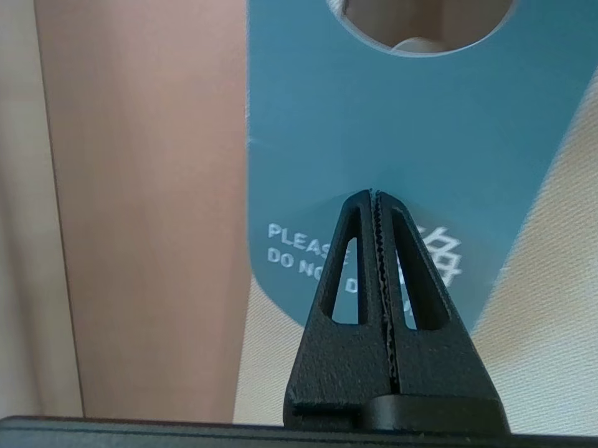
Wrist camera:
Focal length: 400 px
- Hey, which is nearer the camera, the spot at 286,346 or the spot at 233,216?
- The spot at 286,346
- What depth does the camera see the spot at 205,380 at?
- 34.6cm
- please estimate depth for the spot at 221,374
- 32.9cm
- Tell me the distance between the spot at 221,374 and the spot at 205,380.
- 2.5cm
- What's the camera's distance to the spot at 588,195?
- 11.1cm
- Please report the distance between the lens and the spot at 208,22.
- 21.3cm
- Compute the depth of the spot at 192,137 in camera coordinates.
- 25.0cm
- How much is the distance from the spot at 588,195 to the spot at 286,346?
- 14.8cm
